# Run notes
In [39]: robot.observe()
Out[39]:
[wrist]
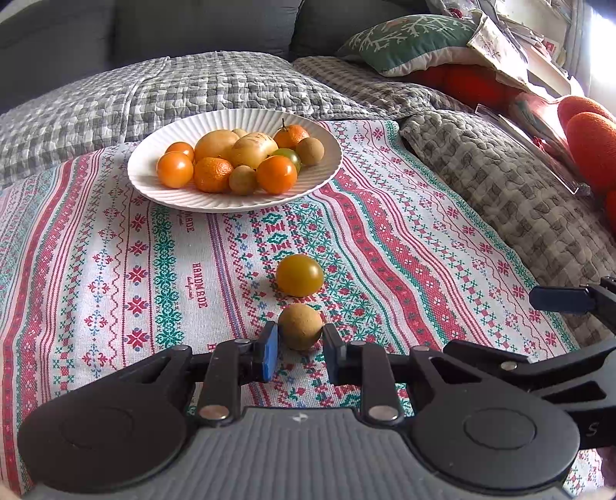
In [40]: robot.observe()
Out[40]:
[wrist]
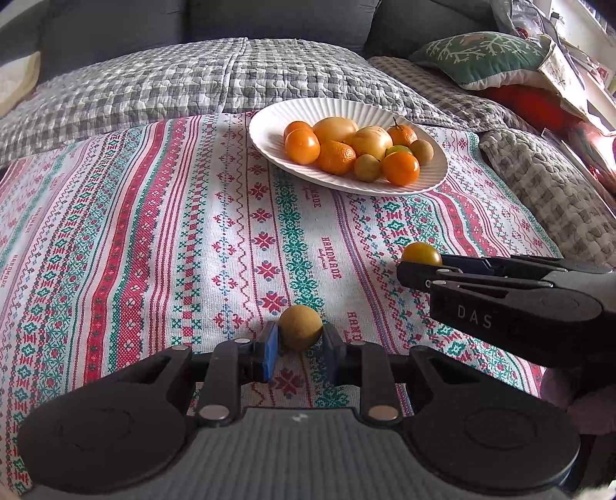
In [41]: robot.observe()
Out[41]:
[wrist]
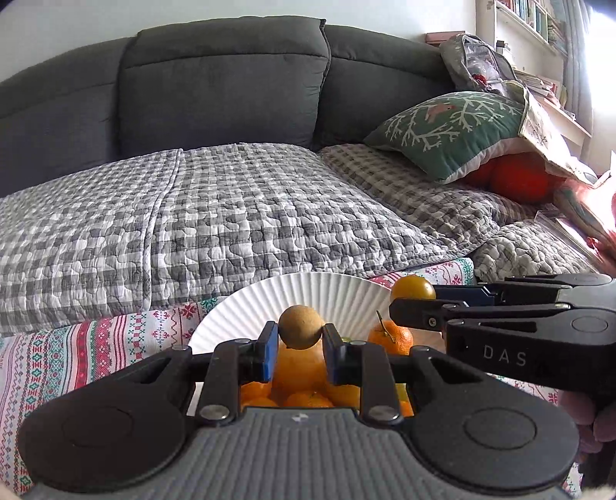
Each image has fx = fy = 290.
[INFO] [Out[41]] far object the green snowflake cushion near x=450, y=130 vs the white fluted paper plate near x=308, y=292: The green snowflake cushion
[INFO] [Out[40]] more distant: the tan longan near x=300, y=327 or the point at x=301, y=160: The point at x=301, y=160
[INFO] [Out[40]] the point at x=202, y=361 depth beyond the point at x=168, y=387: 2.5 cm
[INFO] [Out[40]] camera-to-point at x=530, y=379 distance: 15.3 cm
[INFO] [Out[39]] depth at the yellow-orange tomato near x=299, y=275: 18.9 cm
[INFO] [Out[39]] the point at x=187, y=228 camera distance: 22.6 cm
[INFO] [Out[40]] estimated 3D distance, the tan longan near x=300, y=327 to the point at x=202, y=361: 7.0 cm
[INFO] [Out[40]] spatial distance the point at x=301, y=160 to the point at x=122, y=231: 17.1 cm
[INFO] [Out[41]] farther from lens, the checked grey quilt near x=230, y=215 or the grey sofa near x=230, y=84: The grey sofa
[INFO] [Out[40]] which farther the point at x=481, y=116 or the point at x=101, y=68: The point at x=101, y=68
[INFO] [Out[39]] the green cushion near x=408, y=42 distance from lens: 40.8 cm
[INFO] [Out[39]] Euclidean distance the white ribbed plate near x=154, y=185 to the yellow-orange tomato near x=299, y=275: 15.3 cm
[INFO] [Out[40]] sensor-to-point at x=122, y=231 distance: 21.2 cm
